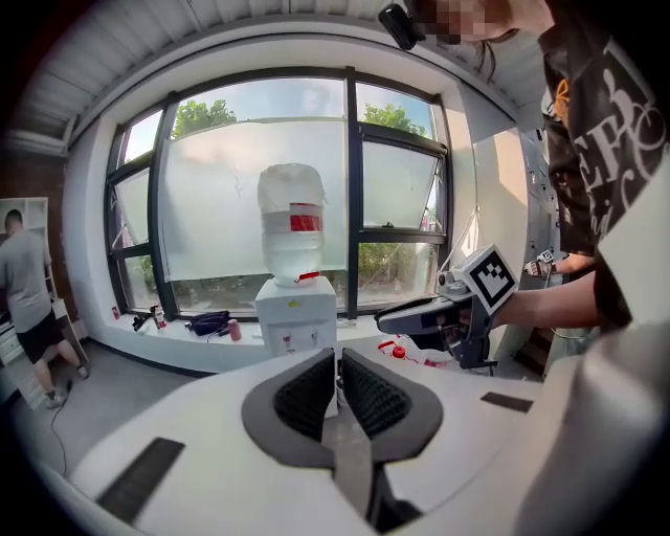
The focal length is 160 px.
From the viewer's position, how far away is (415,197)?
1.222 meters

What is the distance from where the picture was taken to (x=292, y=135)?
0.963 metres

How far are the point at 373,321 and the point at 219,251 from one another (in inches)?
53.42

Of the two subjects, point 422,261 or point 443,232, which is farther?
point 422,261

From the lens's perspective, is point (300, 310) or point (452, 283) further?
point (300, 310)

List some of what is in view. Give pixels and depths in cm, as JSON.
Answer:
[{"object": "dispenser", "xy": [298, 319], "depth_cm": 57.7}]

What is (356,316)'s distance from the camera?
128.6cm

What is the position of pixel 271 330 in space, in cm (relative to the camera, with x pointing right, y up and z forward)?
(-25.7, -23.0, 56.5)

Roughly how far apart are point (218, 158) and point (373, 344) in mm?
1854

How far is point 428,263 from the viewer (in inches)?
58.52

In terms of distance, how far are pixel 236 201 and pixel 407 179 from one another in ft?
4.542

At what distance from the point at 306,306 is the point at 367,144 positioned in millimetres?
1266

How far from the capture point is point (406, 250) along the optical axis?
139.0 cm

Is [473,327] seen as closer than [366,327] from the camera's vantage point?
Yes

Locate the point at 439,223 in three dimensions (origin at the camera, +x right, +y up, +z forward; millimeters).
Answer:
(960, 452, 1329)

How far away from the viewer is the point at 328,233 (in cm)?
117.7

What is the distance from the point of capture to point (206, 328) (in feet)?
3.106

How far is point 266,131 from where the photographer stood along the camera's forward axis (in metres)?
0.921
